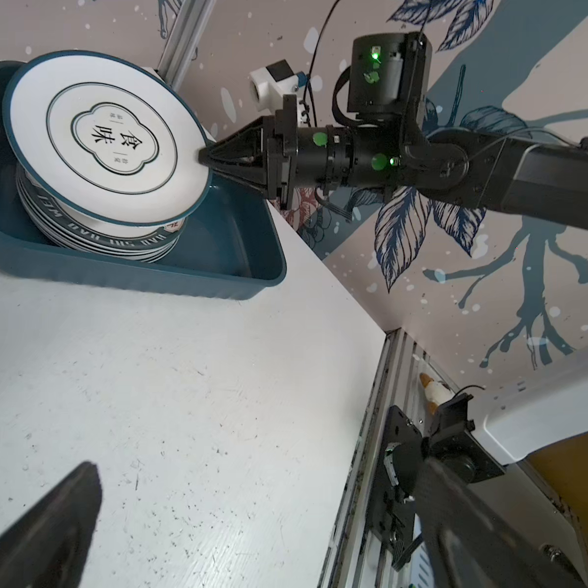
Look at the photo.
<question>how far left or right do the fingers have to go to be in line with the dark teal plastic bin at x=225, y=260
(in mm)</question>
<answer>Left by 43 mm</answer>
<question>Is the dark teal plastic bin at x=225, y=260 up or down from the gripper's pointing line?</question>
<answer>Down</answer>
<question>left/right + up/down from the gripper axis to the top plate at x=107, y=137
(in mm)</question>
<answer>Left by 136 mm, then up by 65 mm</answer>
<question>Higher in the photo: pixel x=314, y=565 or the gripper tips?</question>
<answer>The gripper tips</answer>
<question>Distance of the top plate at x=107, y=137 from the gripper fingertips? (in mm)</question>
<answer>Approximately 313 mm</answer>
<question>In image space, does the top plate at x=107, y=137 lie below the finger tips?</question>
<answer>No</answer>
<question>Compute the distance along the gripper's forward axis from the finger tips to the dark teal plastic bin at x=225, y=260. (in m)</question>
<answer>Approximately 0.403 m</answer>
